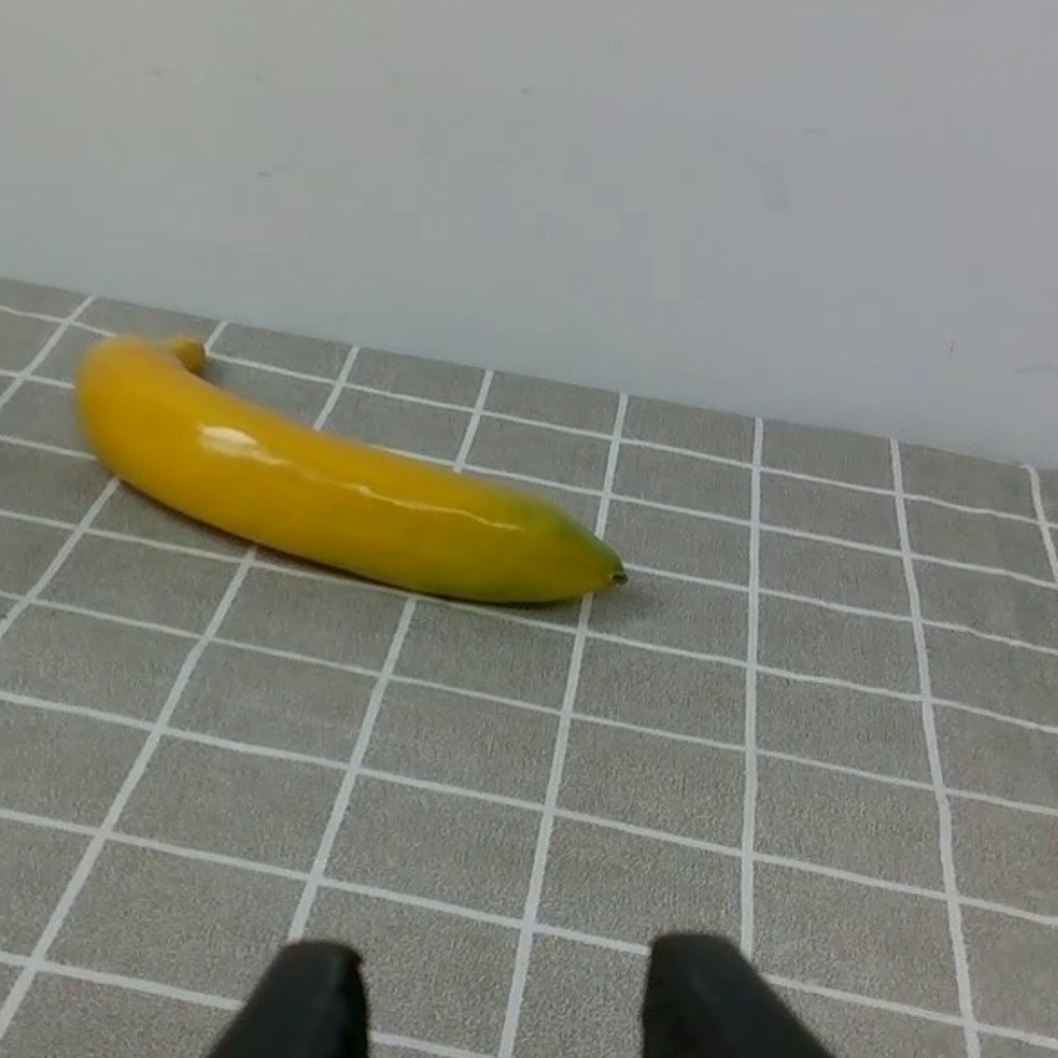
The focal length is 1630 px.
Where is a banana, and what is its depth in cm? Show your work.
Pixel: (304, 491)
Opposite edges: (79, 377), (564, 600)
Apparent span = √((564 − 79)² + (600 − 377)²) = 534 px
Physical span ≈ 16.7 cm
Depth = focal length × physical span ÷ apparent span = 1630 × 16.7 ÷ 534 = 51.0 cm
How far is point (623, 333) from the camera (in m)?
0.60
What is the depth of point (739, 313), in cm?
58.7
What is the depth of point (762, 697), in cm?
45.0
